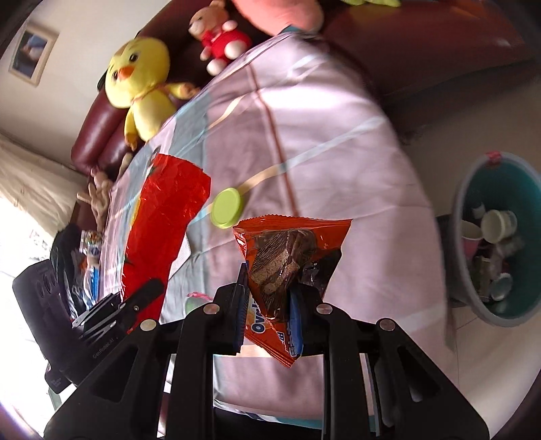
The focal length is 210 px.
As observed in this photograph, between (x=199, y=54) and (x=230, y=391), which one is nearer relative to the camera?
(x=230, y=391)

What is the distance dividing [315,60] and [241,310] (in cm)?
36.1

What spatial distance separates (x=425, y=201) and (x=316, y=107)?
181 millimetres

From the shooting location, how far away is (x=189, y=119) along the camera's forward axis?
490 mm

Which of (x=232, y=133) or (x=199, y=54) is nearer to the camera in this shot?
(x=232, y=133)

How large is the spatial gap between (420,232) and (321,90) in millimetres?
214

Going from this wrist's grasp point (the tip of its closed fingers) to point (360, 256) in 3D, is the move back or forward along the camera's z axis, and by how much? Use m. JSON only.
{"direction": "forward", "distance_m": 0.042}

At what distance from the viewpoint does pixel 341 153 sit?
21.3 cm

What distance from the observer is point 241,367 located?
0.20 m

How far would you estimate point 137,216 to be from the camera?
0.16 m

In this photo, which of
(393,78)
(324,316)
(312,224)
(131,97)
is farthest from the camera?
(131,97)

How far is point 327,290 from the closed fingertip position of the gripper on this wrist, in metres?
0.08

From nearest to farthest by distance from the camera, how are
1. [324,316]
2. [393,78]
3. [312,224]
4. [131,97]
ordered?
[324,316] → [312,224] → [393,78] → [131,97]

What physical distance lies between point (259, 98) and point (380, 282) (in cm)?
33.5

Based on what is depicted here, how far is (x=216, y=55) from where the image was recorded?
0.58 meters

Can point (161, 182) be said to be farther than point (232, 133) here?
No

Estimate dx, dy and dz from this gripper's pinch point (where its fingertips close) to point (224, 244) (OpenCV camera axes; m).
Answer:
(-0.059, -0.002, 0.144)

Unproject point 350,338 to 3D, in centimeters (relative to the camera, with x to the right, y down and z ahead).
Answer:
(2.8, 4.0, 5.8)

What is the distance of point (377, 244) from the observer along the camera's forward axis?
16.4 cm

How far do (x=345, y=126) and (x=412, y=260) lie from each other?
0.17m

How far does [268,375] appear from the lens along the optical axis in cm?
17.9

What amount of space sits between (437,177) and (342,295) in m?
0.65

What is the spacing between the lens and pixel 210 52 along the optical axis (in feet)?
1.97

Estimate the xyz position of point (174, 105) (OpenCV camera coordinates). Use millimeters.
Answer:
(-371, -454, 683)

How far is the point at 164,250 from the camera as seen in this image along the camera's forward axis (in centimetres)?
17.3

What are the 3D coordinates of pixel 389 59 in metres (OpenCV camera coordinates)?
(0.286, -0.372, 0.315)

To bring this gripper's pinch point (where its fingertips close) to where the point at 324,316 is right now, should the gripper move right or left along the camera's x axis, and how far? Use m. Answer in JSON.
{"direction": "right", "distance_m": 0.021}
